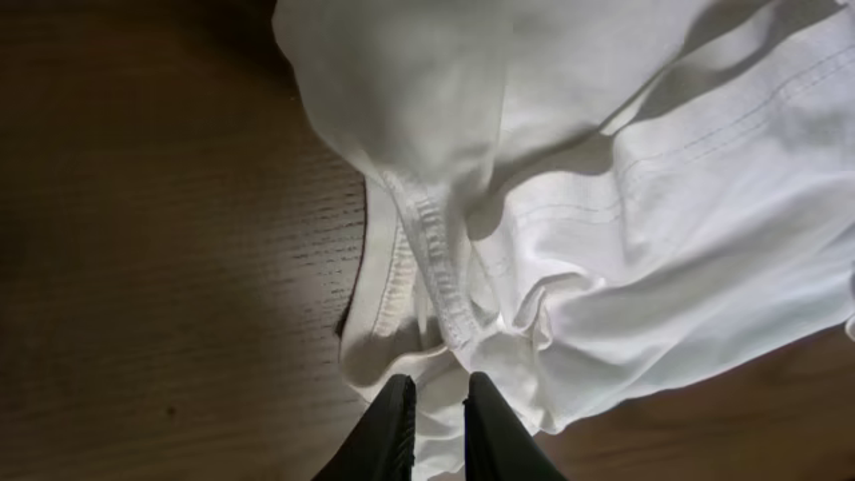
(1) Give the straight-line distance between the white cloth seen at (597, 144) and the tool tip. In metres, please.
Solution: About 0.093 m straight-line.
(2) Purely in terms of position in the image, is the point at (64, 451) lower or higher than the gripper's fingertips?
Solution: In the image, the point at (64, 451) appears lower than the gripper's fingertips.
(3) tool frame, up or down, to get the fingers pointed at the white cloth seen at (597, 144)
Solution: Move up.
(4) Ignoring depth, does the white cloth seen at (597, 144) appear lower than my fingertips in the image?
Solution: No.
